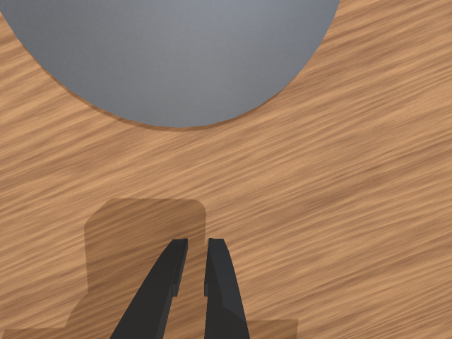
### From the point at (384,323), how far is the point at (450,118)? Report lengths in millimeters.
Around 94 mm.

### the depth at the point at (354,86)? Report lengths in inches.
The point at (354,86) sits about 3.9 in away.

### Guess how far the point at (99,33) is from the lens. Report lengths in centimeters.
It's about 8.2 cm away.

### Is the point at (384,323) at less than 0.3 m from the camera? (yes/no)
Yes.

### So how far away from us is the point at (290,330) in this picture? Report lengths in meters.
Depth: 0.129 m.

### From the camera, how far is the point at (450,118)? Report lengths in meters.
I'd estimate 0.107 m.

